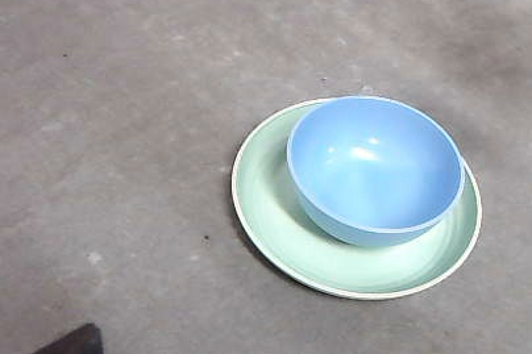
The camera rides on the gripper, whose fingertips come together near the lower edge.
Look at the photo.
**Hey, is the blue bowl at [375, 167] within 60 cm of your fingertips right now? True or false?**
true

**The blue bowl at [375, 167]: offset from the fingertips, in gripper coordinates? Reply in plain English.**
The fingertips will meet the blue bowl at [375, 167] after a gripper-frame move of 4.1 cm to the right, 8.5 cm down and 37.8 cm forward.

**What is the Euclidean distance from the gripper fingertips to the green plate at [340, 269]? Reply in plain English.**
The gap is 32.3 cm.

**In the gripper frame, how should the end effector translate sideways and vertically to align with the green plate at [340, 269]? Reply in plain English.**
You'd move 1.0 cm to the right and 13.7 cm down.

